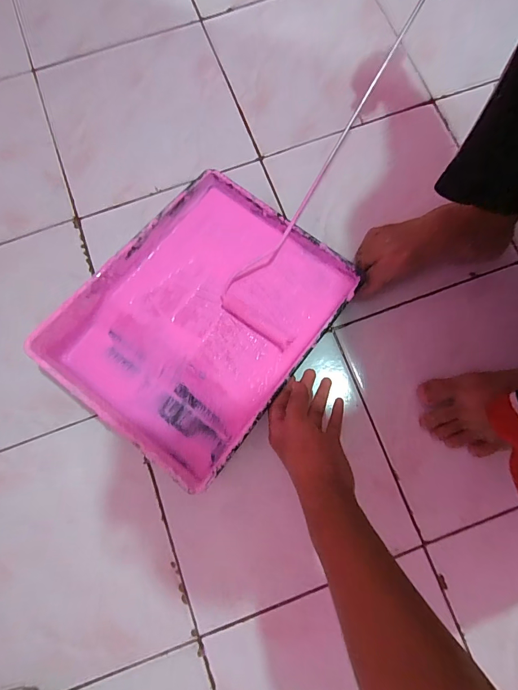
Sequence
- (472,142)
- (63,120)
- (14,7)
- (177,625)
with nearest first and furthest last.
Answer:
(472,142), (177,625), (63,120), (14,7)

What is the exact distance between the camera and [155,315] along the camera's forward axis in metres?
0.510

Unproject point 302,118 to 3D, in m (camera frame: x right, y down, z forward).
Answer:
(0.071, -0.370, 0.610)

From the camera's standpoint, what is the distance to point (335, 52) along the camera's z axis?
0.635 meters

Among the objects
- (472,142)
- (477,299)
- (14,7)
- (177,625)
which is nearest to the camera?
(472,142)

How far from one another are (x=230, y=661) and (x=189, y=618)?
0.070 m

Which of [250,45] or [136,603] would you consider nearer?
[136,603]

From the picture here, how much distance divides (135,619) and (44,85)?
811mm

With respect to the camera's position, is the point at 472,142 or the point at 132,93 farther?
the point at 132,93

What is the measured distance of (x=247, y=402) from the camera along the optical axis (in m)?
0.496

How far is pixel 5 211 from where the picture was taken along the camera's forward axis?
578 millimetres

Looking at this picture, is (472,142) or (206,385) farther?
(206,385)

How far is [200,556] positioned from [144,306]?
13.09 inches

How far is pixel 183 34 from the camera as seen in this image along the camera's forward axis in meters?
0.659

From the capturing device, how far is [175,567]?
467 mm

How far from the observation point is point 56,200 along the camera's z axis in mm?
577

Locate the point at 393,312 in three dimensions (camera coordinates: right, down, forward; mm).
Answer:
(194, -47, 541)

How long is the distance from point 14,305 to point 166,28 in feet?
1.849

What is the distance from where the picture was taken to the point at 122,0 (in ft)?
2.244

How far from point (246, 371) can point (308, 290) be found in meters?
0.140

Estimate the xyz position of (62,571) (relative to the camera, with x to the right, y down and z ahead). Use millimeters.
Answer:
(-260, 301, 495)

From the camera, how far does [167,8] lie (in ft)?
2.250

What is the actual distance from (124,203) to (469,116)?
1.861ft
